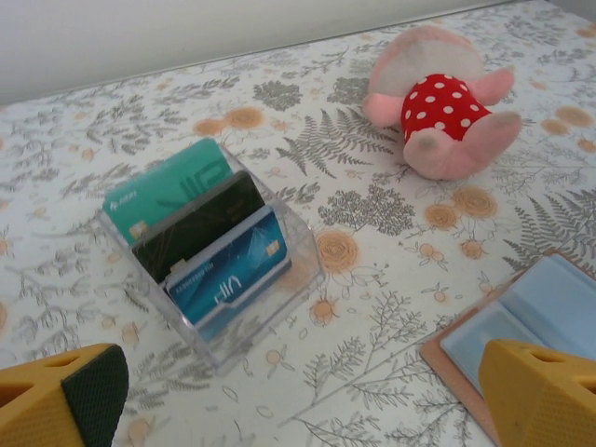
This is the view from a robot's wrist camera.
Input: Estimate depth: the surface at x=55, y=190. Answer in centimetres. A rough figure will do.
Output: The surface at x=55, y=190 sits about 33 cm away.
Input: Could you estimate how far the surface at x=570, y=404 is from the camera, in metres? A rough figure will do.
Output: Approximately 0.06 m.
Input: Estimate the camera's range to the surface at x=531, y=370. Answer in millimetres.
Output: It's 74 mm away.
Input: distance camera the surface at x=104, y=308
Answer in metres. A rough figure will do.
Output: Maybe 0.26 m.
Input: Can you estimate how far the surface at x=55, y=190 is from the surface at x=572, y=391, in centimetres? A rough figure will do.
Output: It's about 38 cm.
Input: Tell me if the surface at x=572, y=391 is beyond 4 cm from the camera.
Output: yes
